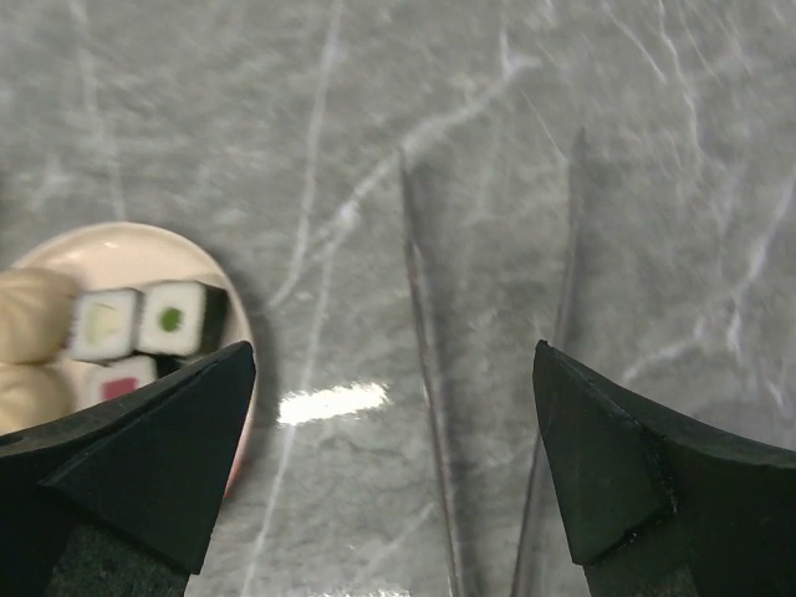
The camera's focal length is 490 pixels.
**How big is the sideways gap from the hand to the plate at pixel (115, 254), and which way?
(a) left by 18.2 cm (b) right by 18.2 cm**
a

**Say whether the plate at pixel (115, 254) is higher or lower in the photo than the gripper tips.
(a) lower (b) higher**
b

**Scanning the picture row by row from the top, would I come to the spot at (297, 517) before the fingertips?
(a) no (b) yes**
a

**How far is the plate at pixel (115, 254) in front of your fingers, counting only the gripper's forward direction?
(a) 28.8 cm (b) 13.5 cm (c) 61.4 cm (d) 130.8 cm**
b

